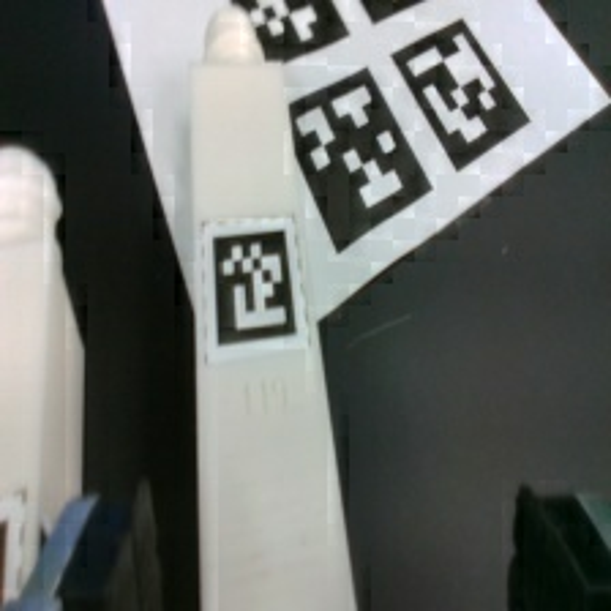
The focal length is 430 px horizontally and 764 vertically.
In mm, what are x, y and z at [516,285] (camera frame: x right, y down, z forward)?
(76, -3, 160)

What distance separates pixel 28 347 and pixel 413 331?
110 mm

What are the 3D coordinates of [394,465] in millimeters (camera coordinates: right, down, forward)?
(25, 28, 129)

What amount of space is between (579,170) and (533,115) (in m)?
0.024

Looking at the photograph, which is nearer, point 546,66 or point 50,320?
point 50,320

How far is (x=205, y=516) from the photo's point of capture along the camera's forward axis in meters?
0.087

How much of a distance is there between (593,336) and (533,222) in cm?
3.3

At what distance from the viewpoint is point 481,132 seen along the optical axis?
187 millimetres

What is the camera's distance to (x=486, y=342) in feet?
0.489

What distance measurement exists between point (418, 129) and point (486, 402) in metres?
0.073

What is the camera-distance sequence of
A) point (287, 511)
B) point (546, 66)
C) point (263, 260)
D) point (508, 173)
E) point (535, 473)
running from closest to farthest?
point (287, 511) → point (263, 260) → point (535, 473) → point (508, 173) → point (546, 66)

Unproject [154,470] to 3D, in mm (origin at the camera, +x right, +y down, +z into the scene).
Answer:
(-44, 27, 121)

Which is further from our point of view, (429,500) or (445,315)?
(445,315)

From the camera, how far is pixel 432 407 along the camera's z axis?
0.138 m

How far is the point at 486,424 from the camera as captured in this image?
13.8cm

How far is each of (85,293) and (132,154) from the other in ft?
0.123

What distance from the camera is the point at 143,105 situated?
0.556 feet

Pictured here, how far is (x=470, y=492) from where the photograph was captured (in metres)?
0.129

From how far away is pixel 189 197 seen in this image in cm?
15.6

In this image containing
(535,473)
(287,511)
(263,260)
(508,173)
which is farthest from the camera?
(508,173)

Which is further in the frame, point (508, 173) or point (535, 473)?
point (508, 173)

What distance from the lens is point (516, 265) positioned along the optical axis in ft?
0.535
